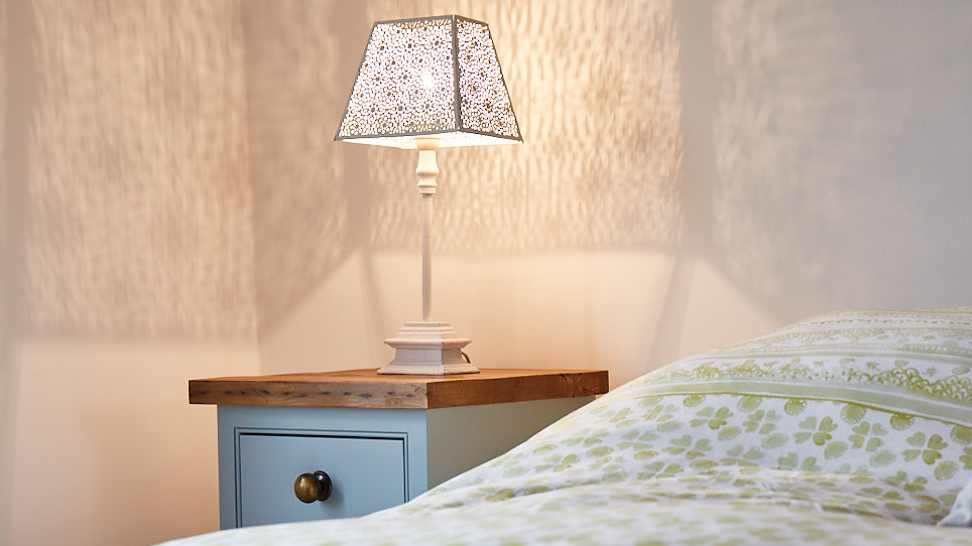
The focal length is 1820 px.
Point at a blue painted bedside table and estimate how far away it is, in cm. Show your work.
Pixel: (368, 435)
Opposite edges: (219, 460), (605, 390)
Span in the image = √((605 − 219)² + (460 − 390)²) = 392 px
Real span ≈ 48.4 cm
Depth = focal length × real span / span in the image = 1820 × 48.4 / 392 = 224.7 cm
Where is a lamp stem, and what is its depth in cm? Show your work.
Pixel: (426, 200)
Opposite edges: (426, 136), (426, 320)
Span in the image = 320 − 136 = 184 px
Real span ≈ 24.1 cm
Depth = focal length × real span / span in the image = 1820 × 24.1 / 184 = 238.4 cm
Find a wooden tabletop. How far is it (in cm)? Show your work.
Pixel: (396, 390)
Opposite edges: (188, 393), (605, 383)
Span in the image = √((605 − 188)² + (393 − 383)²) = 417 px
Real span ≈ 51.6 cm
Depth = focal length × real span / span in the image = 1820 × 51.6 / 417 = 225.2 cm
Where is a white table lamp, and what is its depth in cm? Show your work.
Pixel: (427, 118)
Opposite edges: (427, 372), (431, 19)
Span in the image = √((431 − 427)² + (372 − 19)²) = 353 px
Real span ≈ 44.8 cm
Depth = focal length × real span / span in the image = 1820 × 44.8 / 353 = 231.0 cm
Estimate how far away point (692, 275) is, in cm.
239.0
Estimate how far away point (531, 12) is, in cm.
249.0
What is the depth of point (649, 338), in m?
2.431
